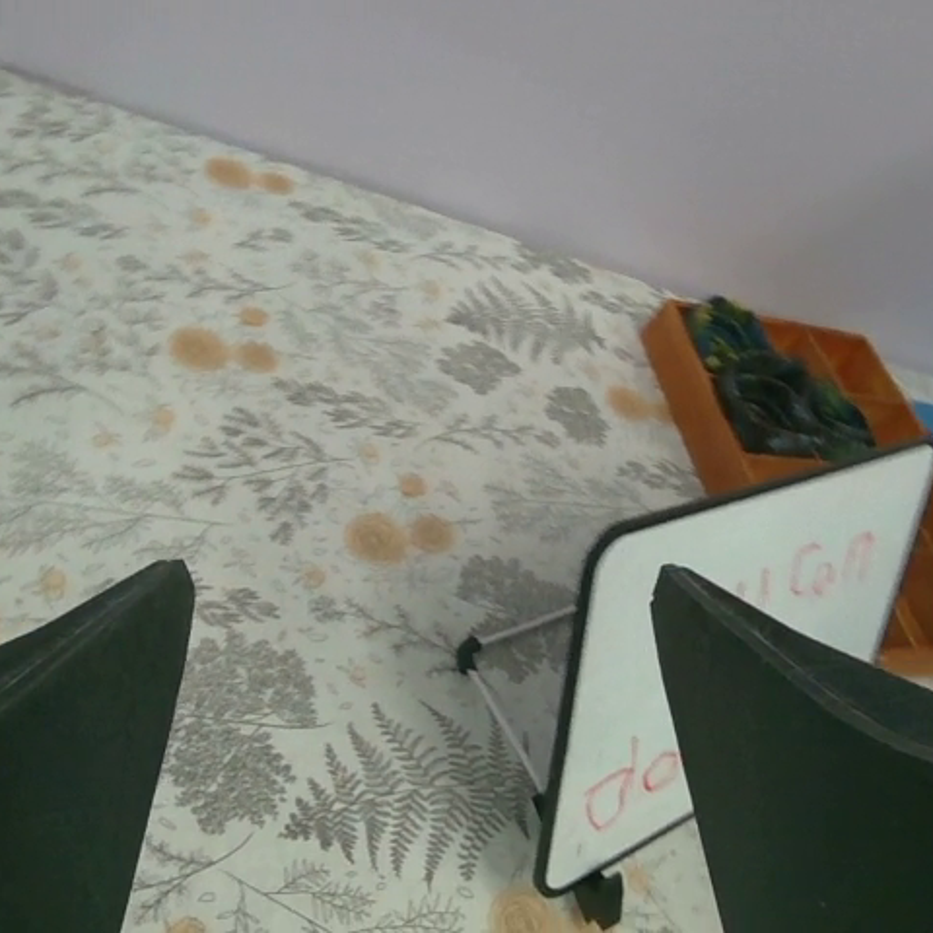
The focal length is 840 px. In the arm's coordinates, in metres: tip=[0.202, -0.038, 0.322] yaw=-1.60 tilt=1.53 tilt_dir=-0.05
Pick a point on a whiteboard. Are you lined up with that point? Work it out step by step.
Whiteboard: pixel (801, 543)
Spot straight below the gripper: (194, 906)
Gap right in the picture ≈ 0.265 m
Gap up in the picture ≈ 0.162 m
Picture right, in the arm's axes = (cos(yaw), sin(yaw)) = (cos(-1.60), sin(-1.60)) = (-0.029, -1.000)
Picture up, in the arm's axes = (-sin(yaw), cos(yaw)) = (1.000, -0.029)
Move = gap right * picture right + gap up * picture up = 0.265 * (-0.029, -1.000) + 0.162 * (1.000, -0.029) = (0.154, -0.270) m
New position = tip + move = (0.202, -0.038) + (0.154, -0.270) = (0.356, -0.308) m
Distance to move = sqrt(0.154^2 + (-0.270)^2) = 0.311 m
Lined up (within 0.02 m)? 0.311 >= 0.02, so no
